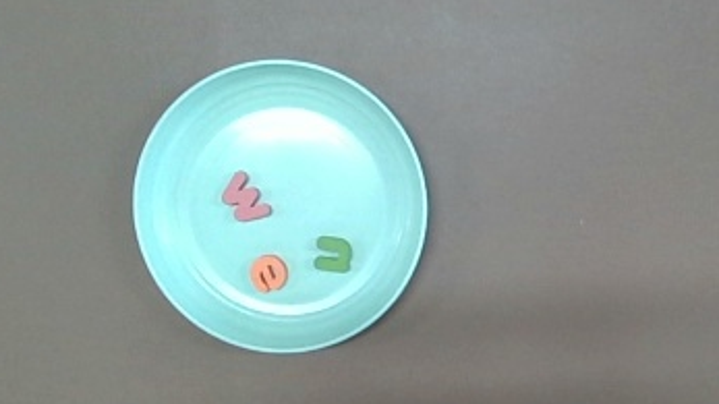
Measured side to side, is the blue plate near [278, 187] larger than 0.11 m?
A) Yes
B) No
Answer:
A)
How far does the camera sit from the blue plate near [278, 187]?
A) 0.332 m
B) 0.558 m
C) 0.937 m
Answer:
B)
